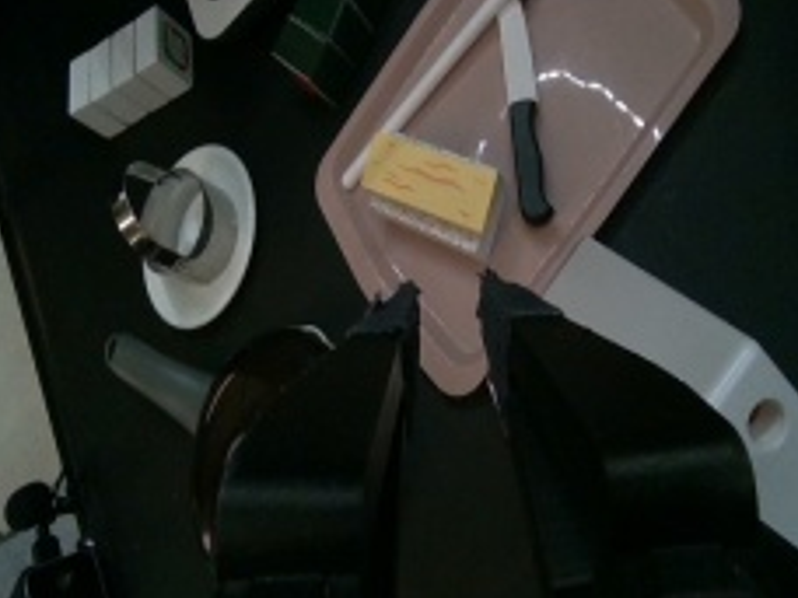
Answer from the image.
**Give an estimate of the overall length of the butter block at [453, 201]. Measure in cm.**
8 centimetres

**What's the camera depth reading for the knife at [519, 82]? Measure in cm.**
32 centimetres

**Report the depth value at the butter block at [453, 201]. Measure in cm.**
30 centimetres

